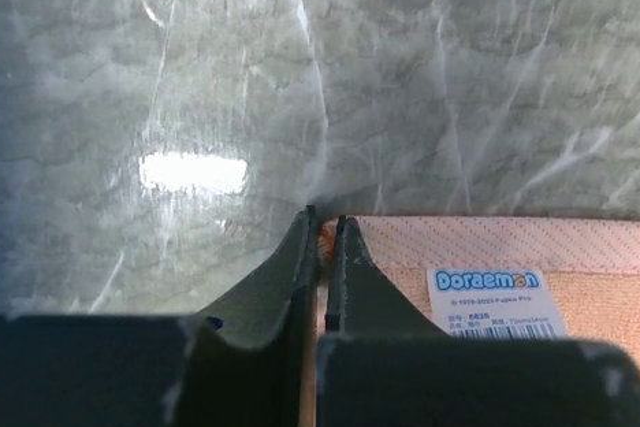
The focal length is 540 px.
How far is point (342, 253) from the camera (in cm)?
11.3
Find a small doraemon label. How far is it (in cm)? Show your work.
Position in the image: (492, 299)
Edge pixels: (431, 303), (554, 303)
Span in pixels = 554 - 431 = 123 px
Real span ≈ 3.6 cm
Distance = focal length * real span / span in pixels = 540 * 3.6 / 123 = 15.8 cm
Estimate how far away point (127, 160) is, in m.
0.144
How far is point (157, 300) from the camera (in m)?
0.160
